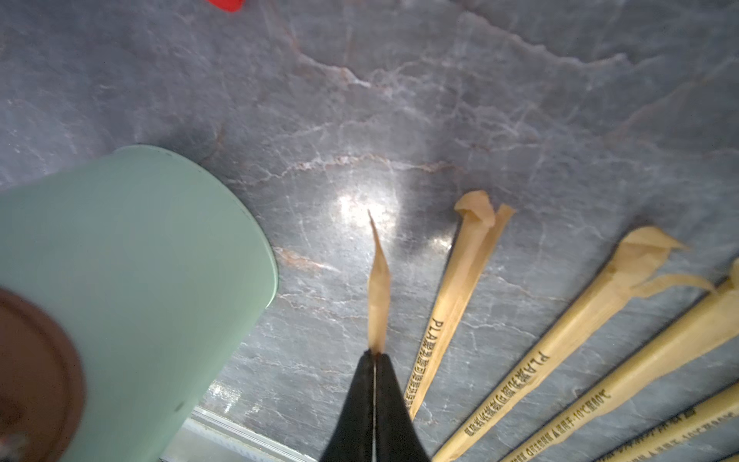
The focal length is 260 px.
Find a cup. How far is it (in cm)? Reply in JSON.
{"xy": [132, 260], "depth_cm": 8.3}
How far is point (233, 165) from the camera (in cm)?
10.9
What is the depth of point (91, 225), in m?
0.08
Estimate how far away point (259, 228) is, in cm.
12.4
